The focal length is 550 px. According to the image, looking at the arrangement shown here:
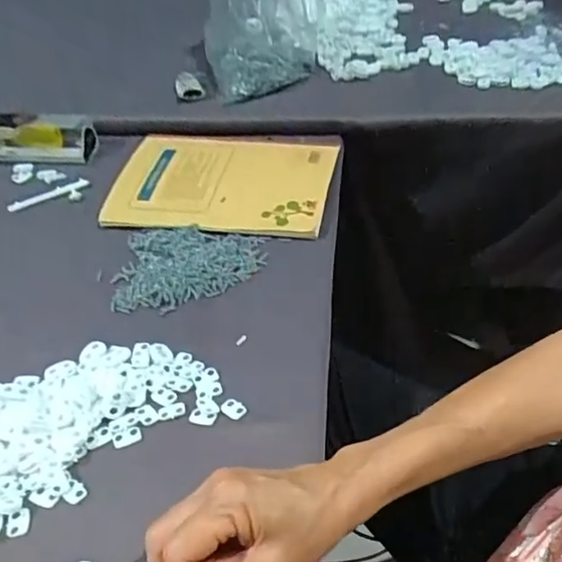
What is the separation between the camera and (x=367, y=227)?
0.753m

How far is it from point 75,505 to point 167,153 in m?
0.393

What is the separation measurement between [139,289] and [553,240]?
1.791ft

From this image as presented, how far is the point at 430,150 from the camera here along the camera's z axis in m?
0.651

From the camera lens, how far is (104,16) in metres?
1.389

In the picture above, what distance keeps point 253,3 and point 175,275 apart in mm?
407

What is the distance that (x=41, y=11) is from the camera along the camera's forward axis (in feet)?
4.676

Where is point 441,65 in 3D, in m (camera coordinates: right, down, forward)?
(0.211, -0.265, 0.732)

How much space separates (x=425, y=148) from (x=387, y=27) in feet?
0.866

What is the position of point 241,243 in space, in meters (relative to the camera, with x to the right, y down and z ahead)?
(-0.029, -0.029, 0.545)

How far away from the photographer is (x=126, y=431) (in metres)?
0.410

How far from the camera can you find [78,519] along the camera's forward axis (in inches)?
14.53

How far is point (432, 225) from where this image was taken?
73.0cm

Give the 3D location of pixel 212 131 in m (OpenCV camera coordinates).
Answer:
(-0.066, -0.160, 0.709)

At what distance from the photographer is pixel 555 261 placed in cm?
75.7

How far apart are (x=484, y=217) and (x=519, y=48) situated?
21.1 cm

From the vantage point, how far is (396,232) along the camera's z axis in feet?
2.452
